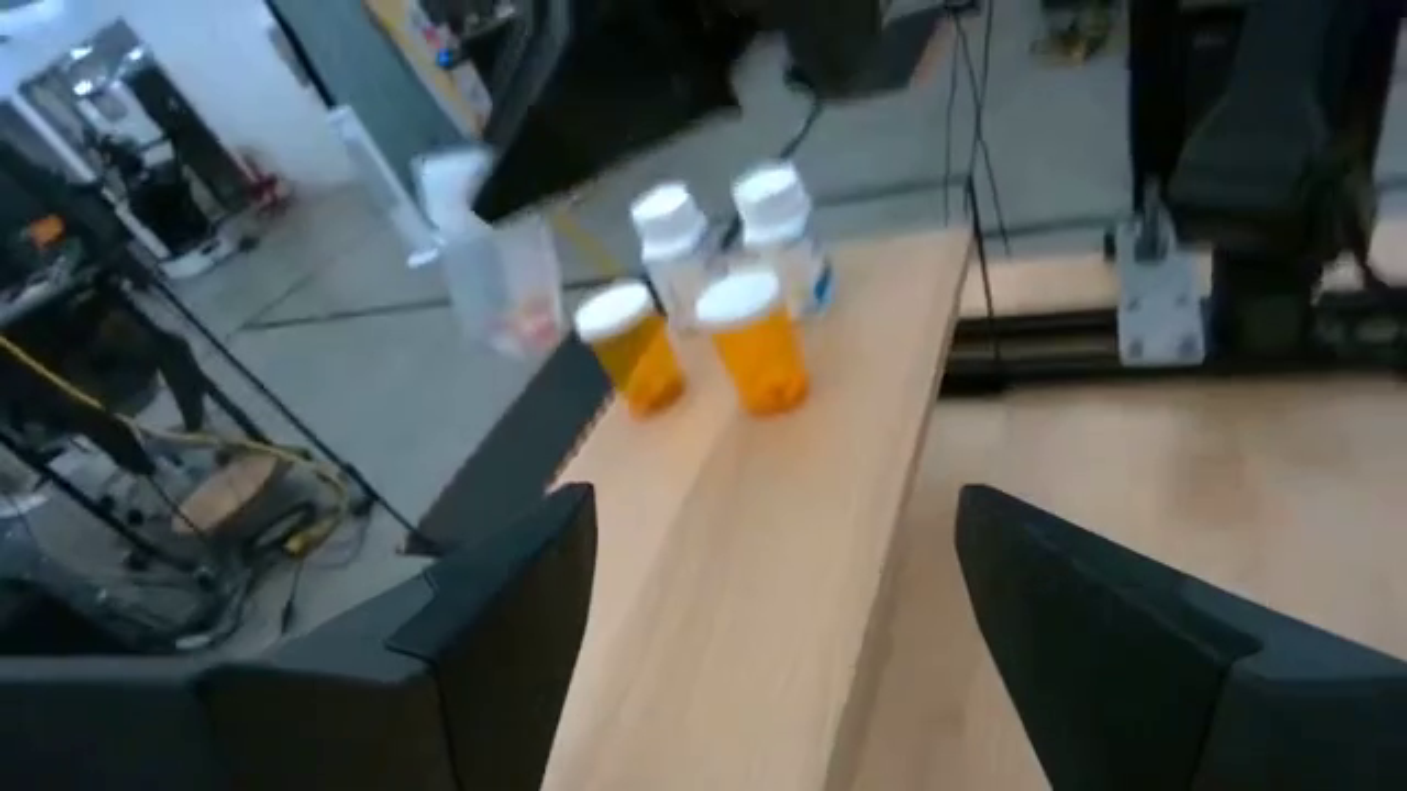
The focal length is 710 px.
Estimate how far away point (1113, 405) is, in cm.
48.8
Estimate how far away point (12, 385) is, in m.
2.117
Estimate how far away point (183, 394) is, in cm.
254.2
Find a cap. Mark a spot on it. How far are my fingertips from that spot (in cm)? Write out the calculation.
Where the fingertips would meet: at (775, 527), depth ≈ 11.0 cm
Cap: at (671, 223), depth ≈ 43.9 cm
Ahead = object depth - fingertip depth = 43.9 - 11.0 = 32.9 cm
Right of the fingertips ≈ -3.3 cm
Down from the fingertips ≈ -13.0 cm
Distance = sqrt(ahead^2 + right^2 + down^2) = sqrt(32.9^2 + (-3.3)^2 + (-13.0)^2) = 35.5 cm
